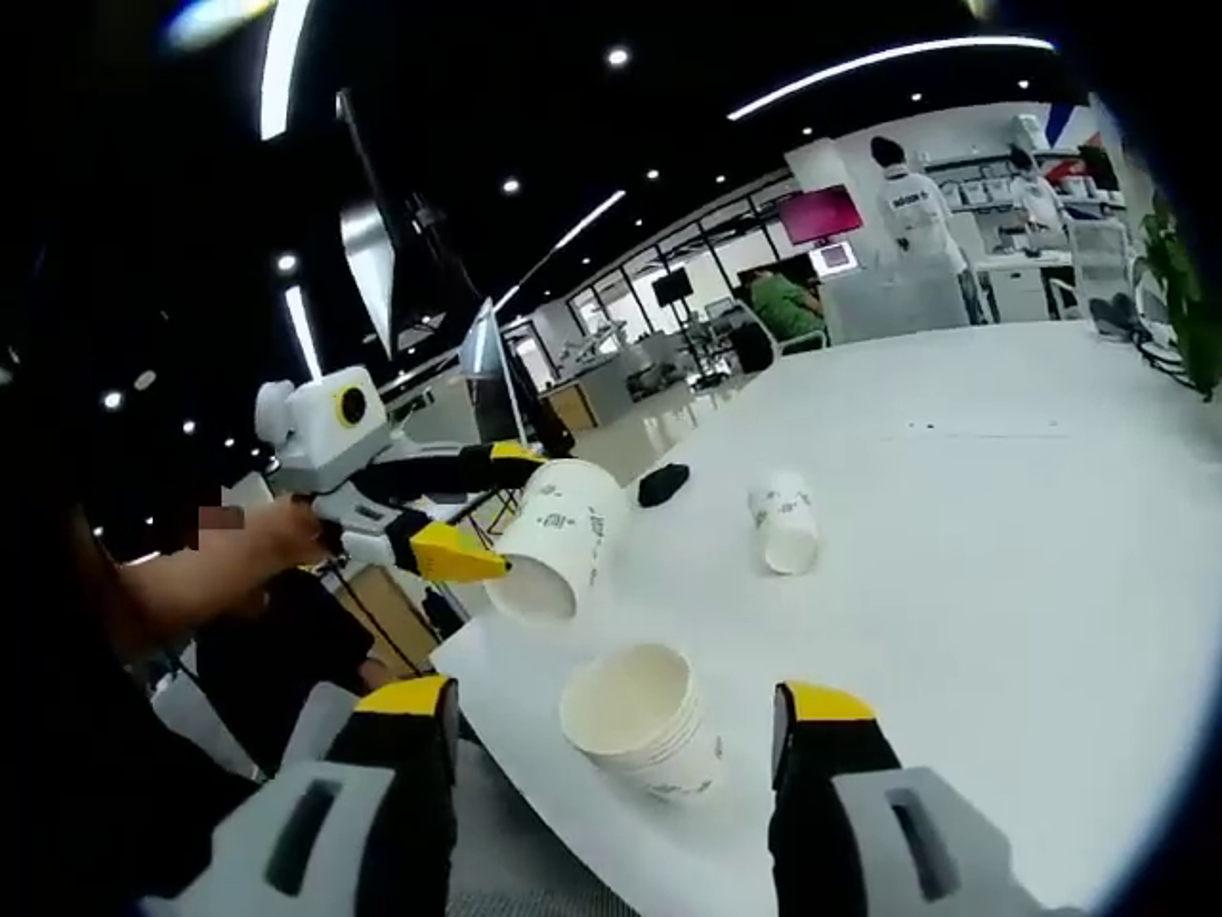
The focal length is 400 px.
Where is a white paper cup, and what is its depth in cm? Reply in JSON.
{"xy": [569, 520], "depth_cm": 21.4}
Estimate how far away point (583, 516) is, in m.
0.219
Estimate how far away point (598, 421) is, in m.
4.982
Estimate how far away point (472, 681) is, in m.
0.420
